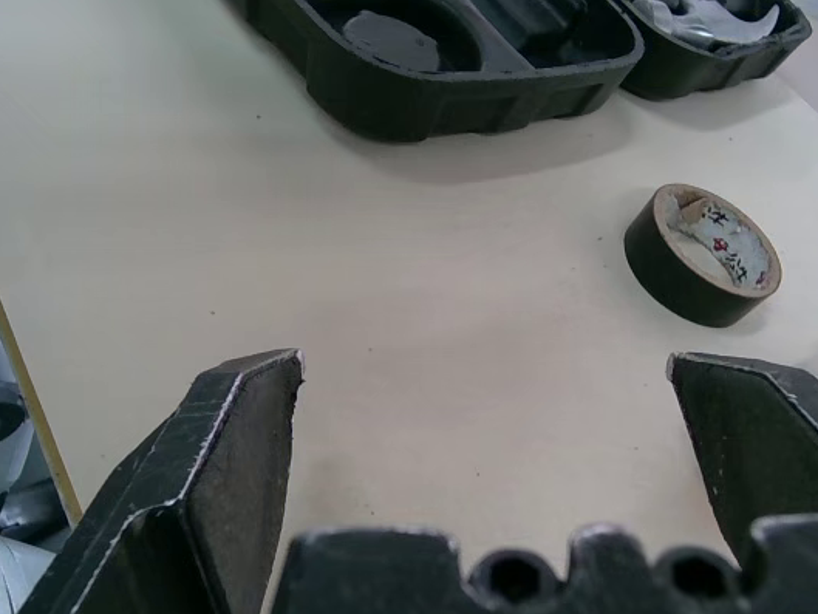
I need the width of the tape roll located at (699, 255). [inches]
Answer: 1.9 in.
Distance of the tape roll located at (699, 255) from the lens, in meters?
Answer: 0.219 m.
